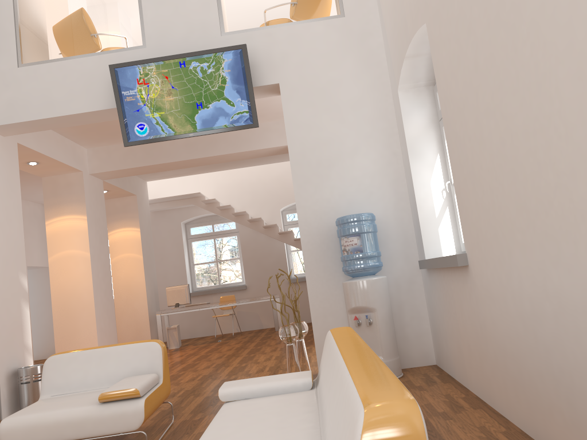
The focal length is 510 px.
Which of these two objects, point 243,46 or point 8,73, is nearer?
point 243,46

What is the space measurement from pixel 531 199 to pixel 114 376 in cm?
314

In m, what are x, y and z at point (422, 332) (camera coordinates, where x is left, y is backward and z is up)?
(-1.24, -4.88, -1.08)

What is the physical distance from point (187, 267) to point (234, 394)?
9117 millimetres

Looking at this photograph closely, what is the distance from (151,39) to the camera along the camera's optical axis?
536 cm

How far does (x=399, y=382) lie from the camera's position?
4.60ft

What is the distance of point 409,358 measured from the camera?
15.9 feet

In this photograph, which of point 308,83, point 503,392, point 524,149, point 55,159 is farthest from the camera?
point 55,159

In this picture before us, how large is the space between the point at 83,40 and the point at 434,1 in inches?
151

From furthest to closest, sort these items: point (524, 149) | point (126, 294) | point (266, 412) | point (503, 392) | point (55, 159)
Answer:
point (126, 294) → point (55, 159) → point (503, 392) → point (266, 412) → point (524, 149)

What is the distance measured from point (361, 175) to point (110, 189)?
18.2 feet

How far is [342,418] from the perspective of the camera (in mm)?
1483

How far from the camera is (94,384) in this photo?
3798mm

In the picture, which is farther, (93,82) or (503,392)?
(93,82)

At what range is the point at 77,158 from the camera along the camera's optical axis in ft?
24.4

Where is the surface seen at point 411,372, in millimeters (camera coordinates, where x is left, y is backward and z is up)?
(-1073, -4631, -1392)

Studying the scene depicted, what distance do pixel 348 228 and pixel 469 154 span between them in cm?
175

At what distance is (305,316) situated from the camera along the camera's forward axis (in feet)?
37.0

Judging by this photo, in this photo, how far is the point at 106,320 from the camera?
25.2 ft

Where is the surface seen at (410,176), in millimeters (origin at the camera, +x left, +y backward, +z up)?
(-1107, -4802, 409)

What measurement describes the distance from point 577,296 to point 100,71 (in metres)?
4.97

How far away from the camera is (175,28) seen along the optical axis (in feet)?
17.6

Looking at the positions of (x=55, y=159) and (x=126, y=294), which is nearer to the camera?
(x=55, y=159)
